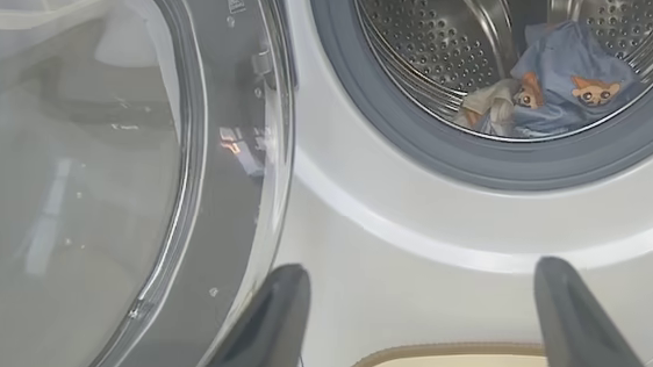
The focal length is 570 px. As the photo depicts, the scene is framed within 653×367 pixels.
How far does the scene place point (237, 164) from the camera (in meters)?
0.354

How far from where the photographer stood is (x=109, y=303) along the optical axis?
0.328 m

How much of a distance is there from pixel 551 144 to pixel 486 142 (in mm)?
57

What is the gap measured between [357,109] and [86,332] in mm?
249

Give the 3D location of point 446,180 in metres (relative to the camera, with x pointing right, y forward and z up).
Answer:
(0.104, 0.481, 0.002)

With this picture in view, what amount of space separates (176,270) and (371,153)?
19.3 cm

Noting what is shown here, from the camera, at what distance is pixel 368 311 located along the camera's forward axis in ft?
1.826

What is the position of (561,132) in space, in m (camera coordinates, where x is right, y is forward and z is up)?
(0.222, 0.510, 0.047)

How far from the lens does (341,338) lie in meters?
0.586

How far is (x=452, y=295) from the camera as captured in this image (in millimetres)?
520

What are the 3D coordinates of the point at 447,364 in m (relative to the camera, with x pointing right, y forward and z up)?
(0.116, 0.533, -0.173)

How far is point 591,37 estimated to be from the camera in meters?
0.525

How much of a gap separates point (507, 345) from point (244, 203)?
12.02 inches

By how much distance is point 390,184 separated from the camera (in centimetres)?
49.4

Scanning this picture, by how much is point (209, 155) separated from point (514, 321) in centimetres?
32.6

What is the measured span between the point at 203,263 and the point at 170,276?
20mm

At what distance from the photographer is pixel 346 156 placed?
0.489m

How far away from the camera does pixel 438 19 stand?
0.633 metres
